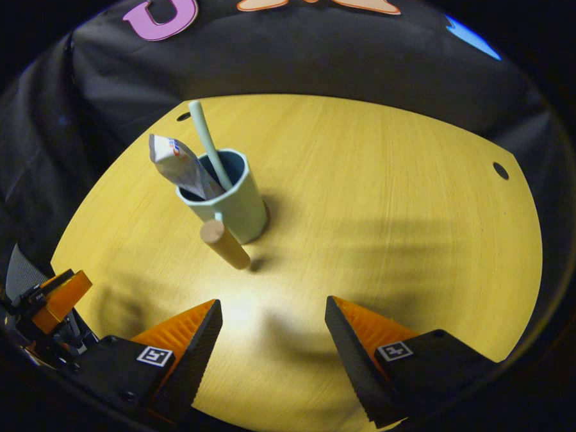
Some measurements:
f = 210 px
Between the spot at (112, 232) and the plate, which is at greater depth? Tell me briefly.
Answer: There isn't a plate in this view.
Find a wooden peg handle. Give the pixel, then the depth in centimetres.
Answer: (225, 243), 15.7 centimeters
Assess if the yellow wooden desktop seen at (407, 206) is at a larger distance from the camera than the spot at (321, 127).
Answer: No
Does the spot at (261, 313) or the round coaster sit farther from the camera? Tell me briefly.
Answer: I can't spot any round coaster.
Determine the distance from the pale green cup seen at (238, 202) to the spot at (227, 300). (Unit: centimetres) Tell me briefly.
Answer: It comes to 12.9 centimeters.
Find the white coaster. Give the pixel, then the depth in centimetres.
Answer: I can't tell, because I don't see any white coaster.
